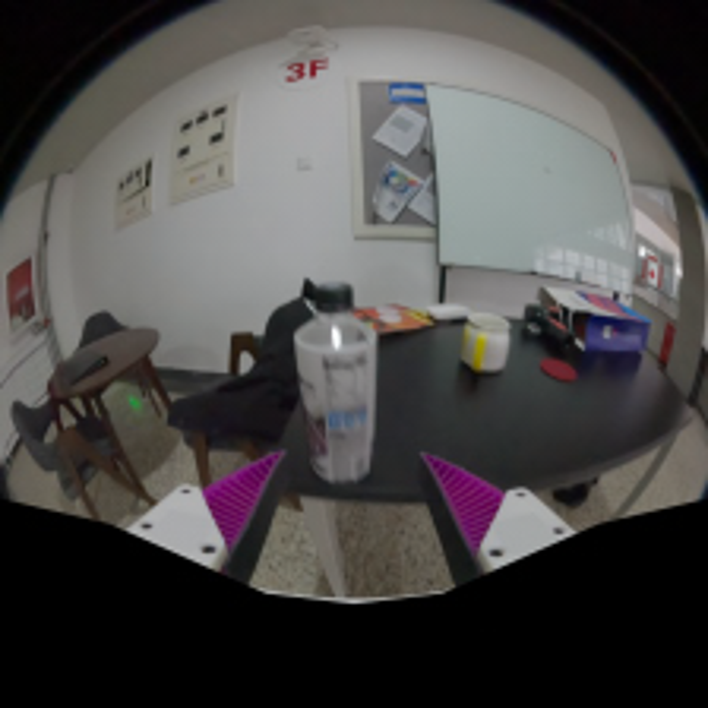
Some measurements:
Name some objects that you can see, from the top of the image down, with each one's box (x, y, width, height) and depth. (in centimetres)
1. bulletin board: [348, 79, 88, 161], 123.7 cm
2. white paper sheet: [373, 107, 54, 51], 106.4 cm
3. white paper sheet: [373, 161, 51, 63], 121.8 cm
4. white paper sheet: [408, 174, 28, 50], 124.4 cm
5. clear plastic bottle: [294, 284, 82, 200], 20.0 cm
6. black jacket: [168, 297, 145, 142], 67.5 cm
7. orange magazine: [354, 303, 79, 32], 72.3 cm
8. white jar: [461, 313, 48, 60], 42.8 cm
9. red round lid: [540, 357, 38, 25], 45.1 cm

